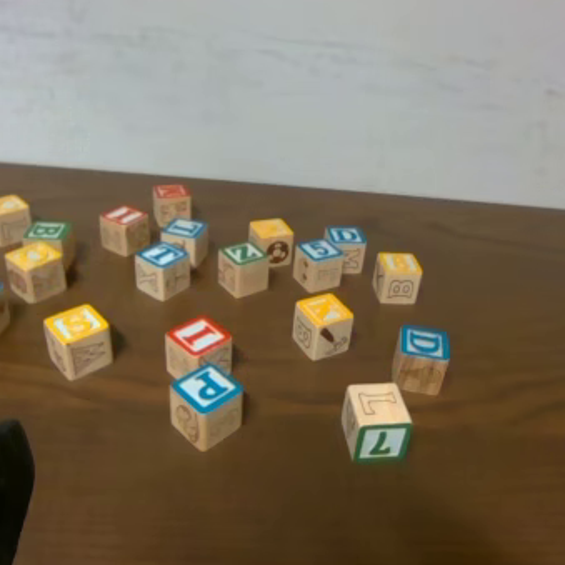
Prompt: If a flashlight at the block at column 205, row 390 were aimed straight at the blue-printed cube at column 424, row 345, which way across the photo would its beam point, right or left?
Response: Right.

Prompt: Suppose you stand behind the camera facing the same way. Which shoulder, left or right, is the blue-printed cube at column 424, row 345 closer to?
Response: Right.

